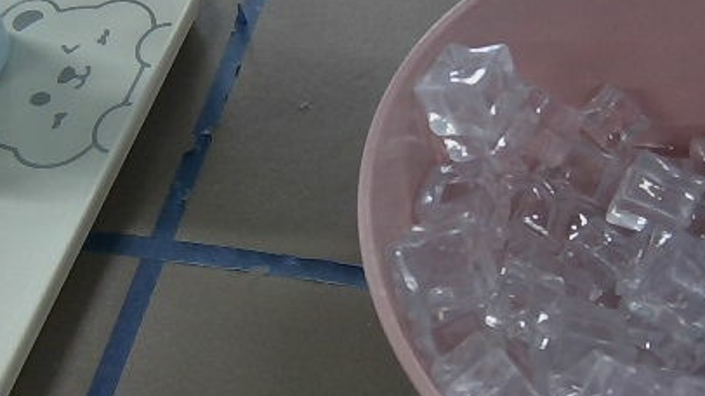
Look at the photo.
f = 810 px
The z-distance from the camera to the ice near x=658, y=195 is 10 inches.
Width-wise, the ice near x=658, y=195 comes in at 1 inch.
